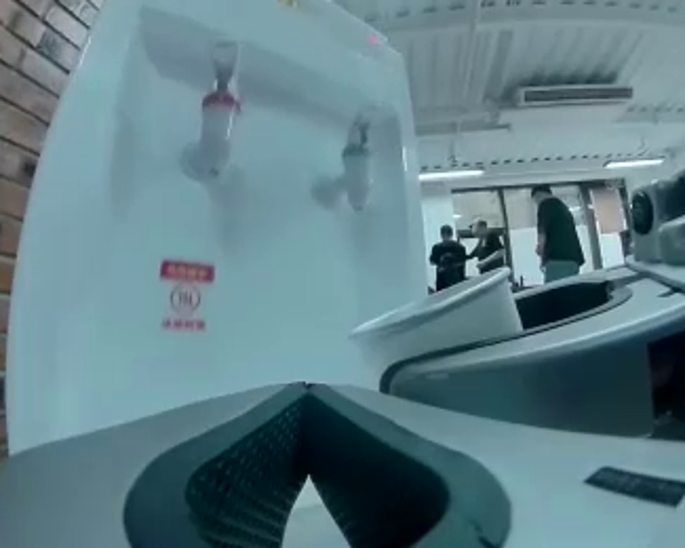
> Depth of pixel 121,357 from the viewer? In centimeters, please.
15.3
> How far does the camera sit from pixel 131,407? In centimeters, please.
15.7
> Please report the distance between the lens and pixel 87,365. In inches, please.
5.4
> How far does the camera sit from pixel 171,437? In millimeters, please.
70
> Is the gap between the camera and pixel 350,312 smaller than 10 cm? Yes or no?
no
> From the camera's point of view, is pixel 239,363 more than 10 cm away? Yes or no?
yes
